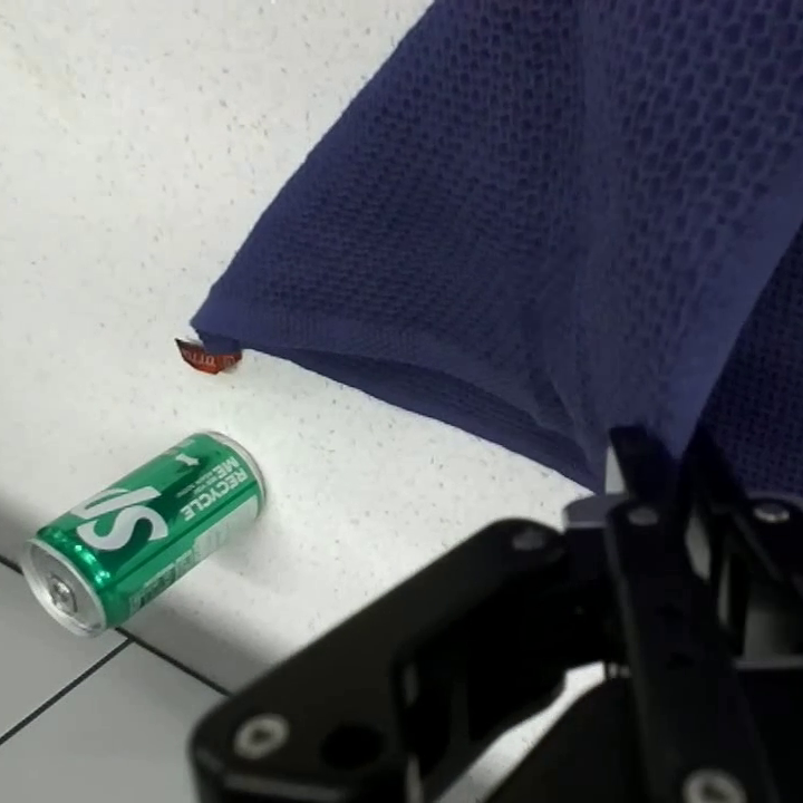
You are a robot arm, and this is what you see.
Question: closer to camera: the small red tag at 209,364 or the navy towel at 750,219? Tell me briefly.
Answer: Going with the navy towel.

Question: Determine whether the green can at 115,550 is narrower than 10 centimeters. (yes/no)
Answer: yes

